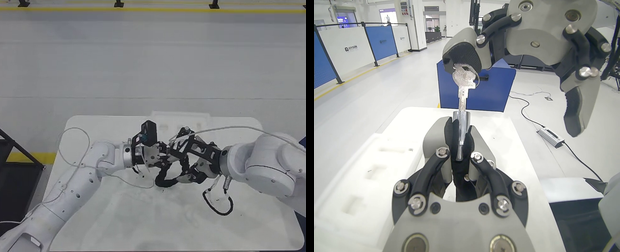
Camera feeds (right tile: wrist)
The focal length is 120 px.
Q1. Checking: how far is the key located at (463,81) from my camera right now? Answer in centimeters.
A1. about 13.0 cm

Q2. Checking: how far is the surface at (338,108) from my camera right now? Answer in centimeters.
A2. about 170.7 cm

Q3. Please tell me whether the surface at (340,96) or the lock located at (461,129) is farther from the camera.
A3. the surface at (340,96)

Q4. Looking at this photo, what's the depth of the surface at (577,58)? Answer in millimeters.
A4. about 82 mm

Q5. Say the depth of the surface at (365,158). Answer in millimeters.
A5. about 355 mm

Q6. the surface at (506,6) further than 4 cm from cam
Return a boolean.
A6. true

